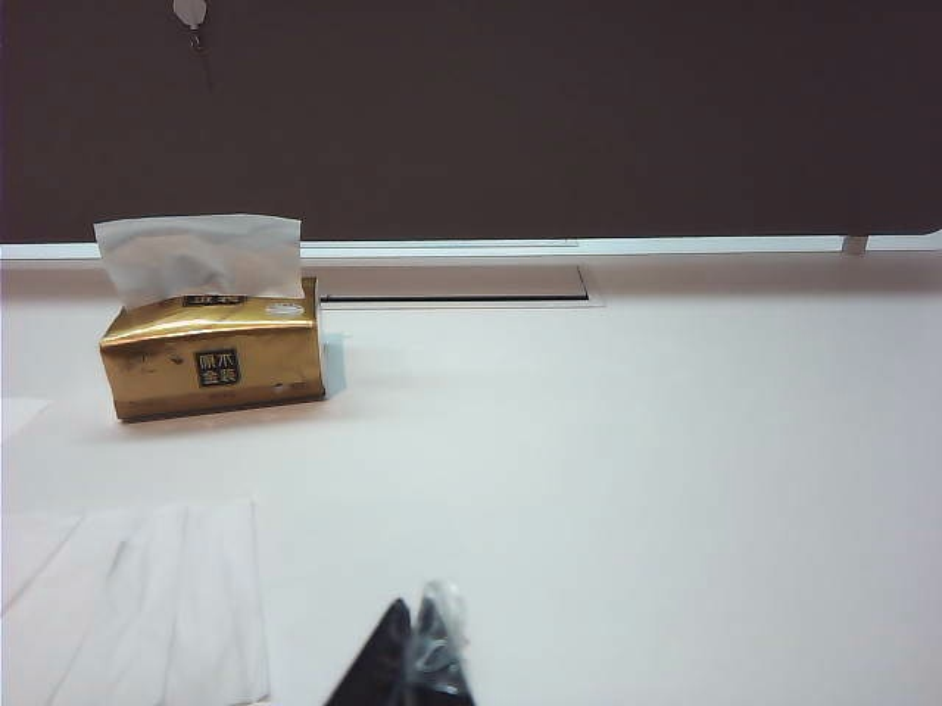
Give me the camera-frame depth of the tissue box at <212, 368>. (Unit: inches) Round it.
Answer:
17 in.
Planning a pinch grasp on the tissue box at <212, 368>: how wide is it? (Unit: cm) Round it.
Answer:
8 cm.
